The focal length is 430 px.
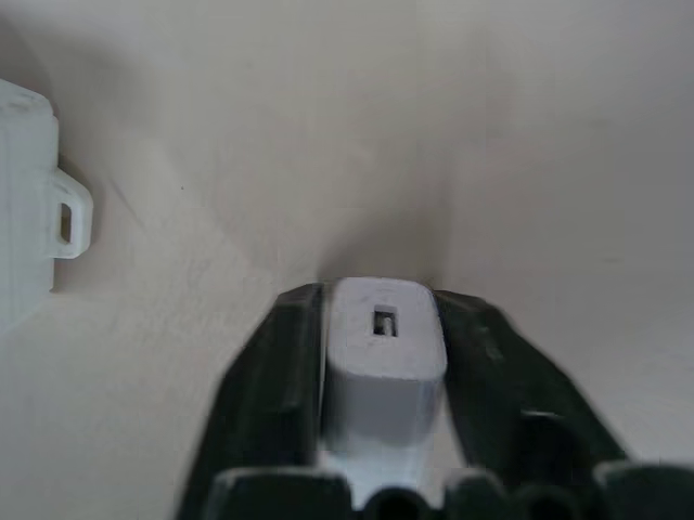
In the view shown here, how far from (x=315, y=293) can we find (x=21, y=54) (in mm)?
79

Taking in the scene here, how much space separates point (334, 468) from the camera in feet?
0.28

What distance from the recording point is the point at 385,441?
0.269 ft

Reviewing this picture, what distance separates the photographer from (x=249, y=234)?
0.342 feet

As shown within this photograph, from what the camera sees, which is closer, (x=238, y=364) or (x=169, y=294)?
(x=238, y=364)

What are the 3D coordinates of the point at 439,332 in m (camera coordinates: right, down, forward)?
(0.019, 0.014, 0.084)

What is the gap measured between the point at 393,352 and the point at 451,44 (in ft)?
0.20

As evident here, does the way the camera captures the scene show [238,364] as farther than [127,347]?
No

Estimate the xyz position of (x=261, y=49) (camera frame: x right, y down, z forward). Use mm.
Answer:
(-16, -43, 86)

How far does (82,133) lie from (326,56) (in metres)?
0.06

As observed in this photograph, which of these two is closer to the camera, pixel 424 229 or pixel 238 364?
pixel 238 364

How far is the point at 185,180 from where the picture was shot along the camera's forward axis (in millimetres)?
98

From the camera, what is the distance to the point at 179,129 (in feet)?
0.31

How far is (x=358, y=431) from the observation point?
8.1 centimetres

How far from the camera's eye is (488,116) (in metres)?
0.09

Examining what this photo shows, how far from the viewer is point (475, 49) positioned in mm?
83

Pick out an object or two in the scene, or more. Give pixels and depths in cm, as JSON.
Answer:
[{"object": "white charger", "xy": [386, 358], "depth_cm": 7.9}]

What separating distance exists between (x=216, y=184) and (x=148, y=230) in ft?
0.07
